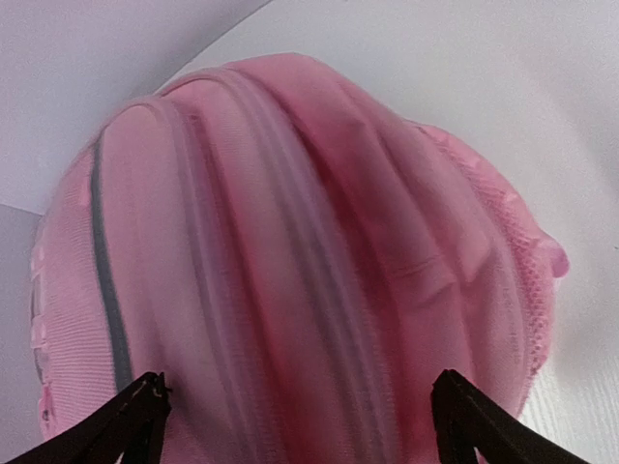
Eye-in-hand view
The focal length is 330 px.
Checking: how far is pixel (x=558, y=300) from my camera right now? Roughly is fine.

15 centimeters

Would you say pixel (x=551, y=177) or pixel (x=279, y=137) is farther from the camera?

Pixel (x=551, y=177)

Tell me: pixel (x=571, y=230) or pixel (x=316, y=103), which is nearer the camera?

Pixel (x=316, y=103)

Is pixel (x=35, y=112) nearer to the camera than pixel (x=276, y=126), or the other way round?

Pixel (x=276, y=126)

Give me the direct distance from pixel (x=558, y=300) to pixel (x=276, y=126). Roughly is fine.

19 centimeters

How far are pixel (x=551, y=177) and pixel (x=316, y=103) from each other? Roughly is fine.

16 centimeters

